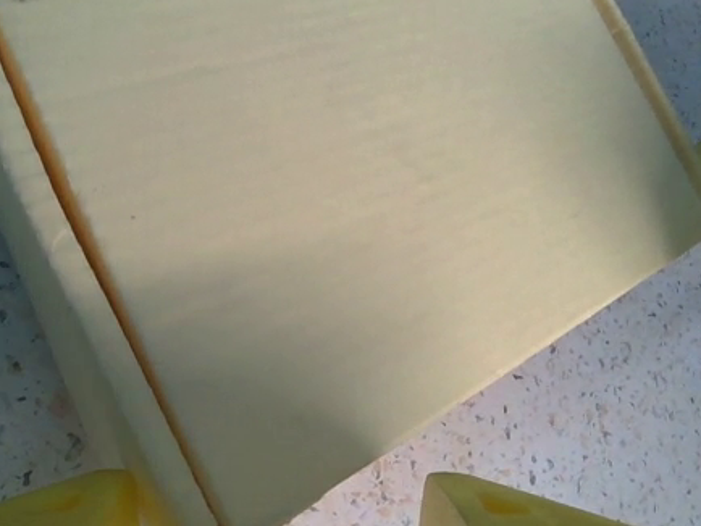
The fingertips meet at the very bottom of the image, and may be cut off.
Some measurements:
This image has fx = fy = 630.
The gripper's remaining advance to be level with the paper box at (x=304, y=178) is 1.3 inches.
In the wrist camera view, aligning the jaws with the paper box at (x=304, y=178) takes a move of 0.1 inches to the right and 1.5 inches up.
